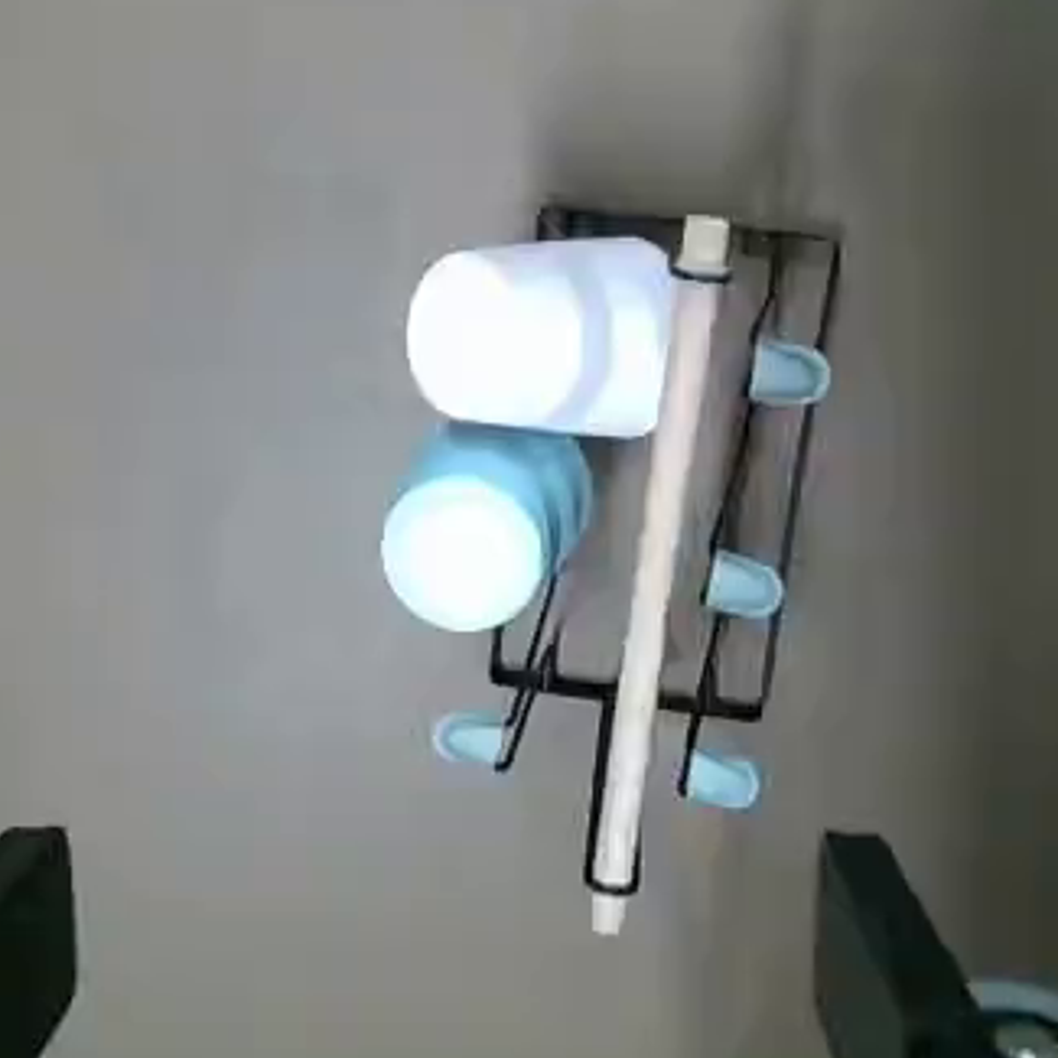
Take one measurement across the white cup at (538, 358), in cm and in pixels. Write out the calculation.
Physical size ≈ 6.5 cm
Opposite edges: (534, 426), (545, 241)
Size in the image = √((545 - 534)² + (426 - 241)²) = 185 px
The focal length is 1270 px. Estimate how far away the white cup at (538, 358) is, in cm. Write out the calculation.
Depth = focal length × physical size / size in the image = 1270 × 6.5 / 185 = 44.6 cm
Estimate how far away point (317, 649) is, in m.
0.62
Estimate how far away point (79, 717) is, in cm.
63.7
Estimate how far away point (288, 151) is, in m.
0.57
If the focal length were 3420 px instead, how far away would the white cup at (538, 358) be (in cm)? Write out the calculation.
Depth = focal length × physical size / size in the image = 3420 × 6.5 / 185 = 120.2 cm
